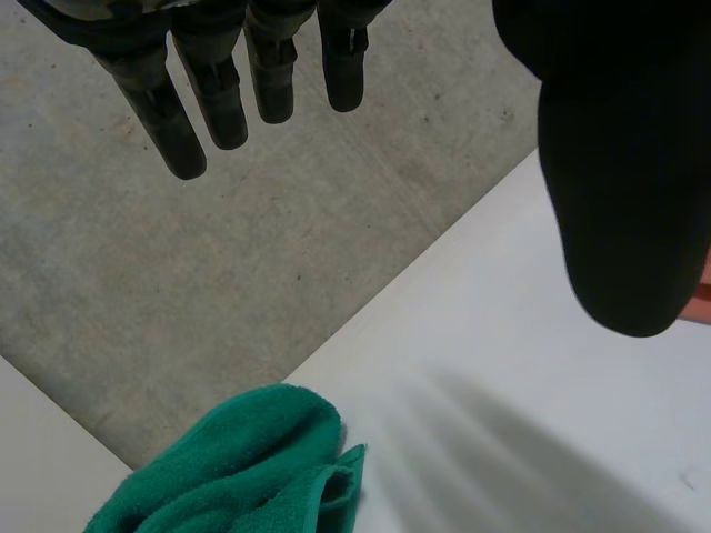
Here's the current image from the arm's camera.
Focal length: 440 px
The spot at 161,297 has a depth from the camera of 61 centimeters.
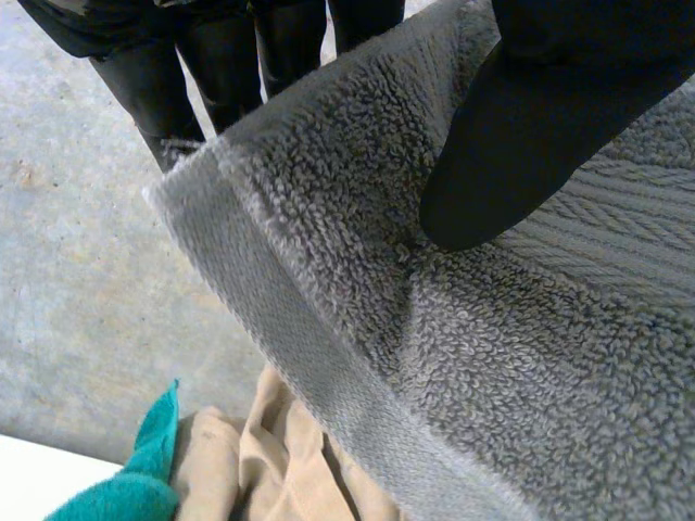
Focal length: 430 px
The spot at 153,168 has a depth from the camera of 54 centimeters.
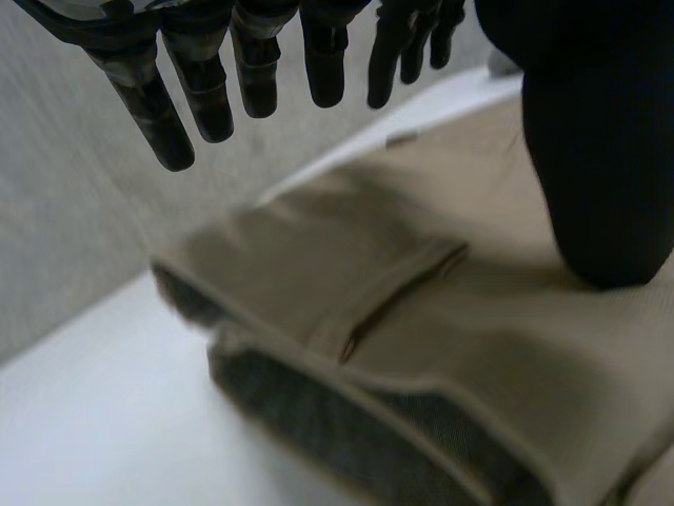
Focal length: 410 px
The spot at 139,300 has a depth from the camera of 46 centimeters.
